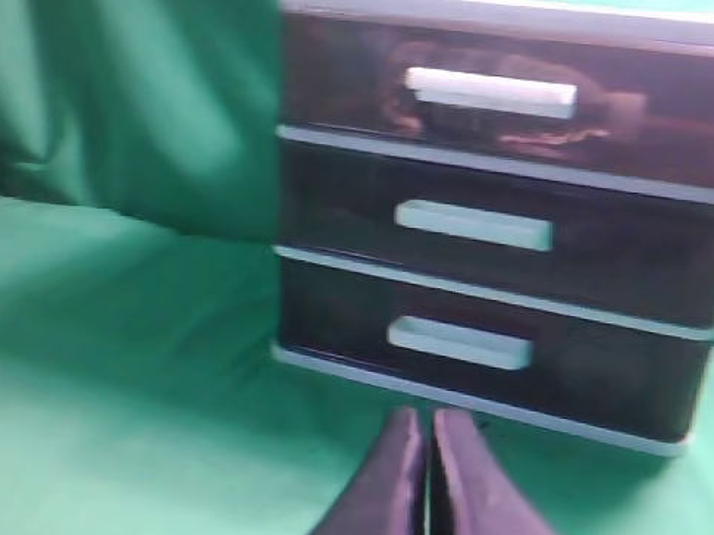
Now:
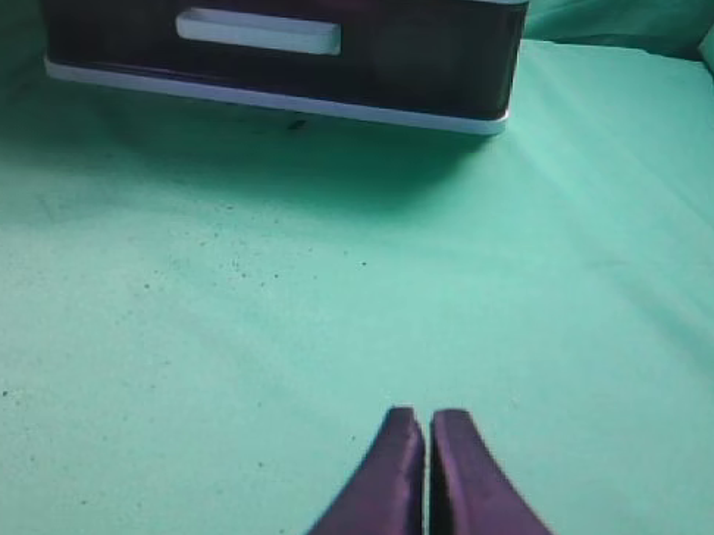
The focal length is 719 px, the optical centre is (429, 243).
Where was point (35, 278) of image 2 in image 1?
out of view
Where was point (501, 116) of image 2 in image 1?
[683, 440]
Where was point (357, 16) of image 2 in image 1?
[548, 336]
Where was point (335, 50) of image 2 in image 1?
[526, 364]
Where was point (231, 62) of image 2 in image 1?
[429, 362]
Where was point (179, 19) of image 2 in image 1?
[392, 328]
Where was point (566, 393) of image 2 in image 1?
out of view
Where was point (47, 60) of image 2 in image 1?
[274, 344]
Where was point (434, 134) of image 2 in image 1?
[614, 450]
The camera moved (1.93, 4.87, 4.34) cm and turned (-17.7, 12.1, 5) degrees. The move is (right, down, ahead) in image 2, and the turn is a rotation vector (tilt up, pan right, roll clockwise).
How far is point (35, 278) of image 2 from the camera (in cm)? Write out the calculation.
In image 1: out of view, so can't triangulate
Depth by eye ≈ 34.3 cm
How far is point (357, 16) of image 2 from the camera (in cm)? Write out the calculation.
In image 1: (548, 336)
Lens distortion: small
With the camera's turn undone = (548, 336) rotated by (17.7, -12.1, -5) degrees = (392, 108)
Parallax in y = 108 - 16 = 92 px
Pixels from centre = 108 - 243 = -135 px
Depth = (focal length · move down - pixels from centre · move ahead) / parallax = (719 · 4.87 - (-135) · 4.34) / 92 = (3501.53 - (-585.9)) / 92 = 4087.43 / 92 = 44.4 cm
